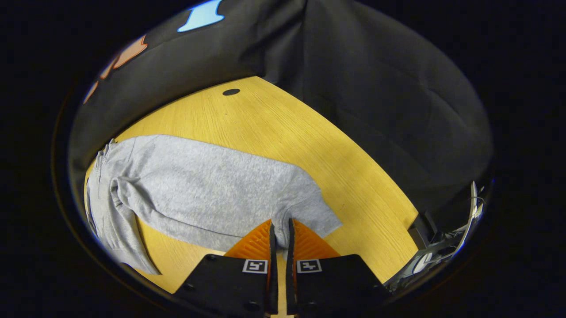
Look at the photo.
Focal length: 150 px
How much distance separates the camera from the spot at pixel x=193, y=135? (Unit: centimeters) 24.4
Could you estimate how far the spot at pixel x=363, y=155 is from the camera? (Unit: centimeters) 22.0
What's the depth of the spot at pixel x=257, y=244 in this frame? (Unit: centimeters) 8.8
